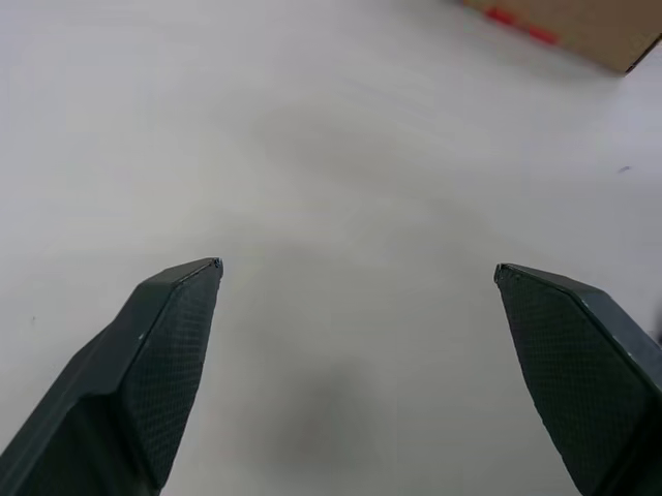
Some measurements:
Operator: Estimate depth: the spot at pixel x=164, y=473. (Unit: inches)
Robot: 2.7 inches
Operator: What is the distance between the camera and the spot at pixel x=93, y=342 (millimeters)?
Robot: 64 millimeters
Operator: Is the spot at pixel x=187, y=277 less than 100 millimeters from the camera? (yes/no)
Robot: yes
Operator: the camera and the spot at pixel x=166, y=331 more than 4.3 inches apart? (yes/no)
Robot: no
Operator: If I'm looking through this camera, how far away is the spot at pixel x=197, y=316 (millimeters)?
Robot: 84 millimeters
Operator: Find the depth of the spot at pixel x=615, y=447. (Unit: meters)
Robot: 0.061 meters
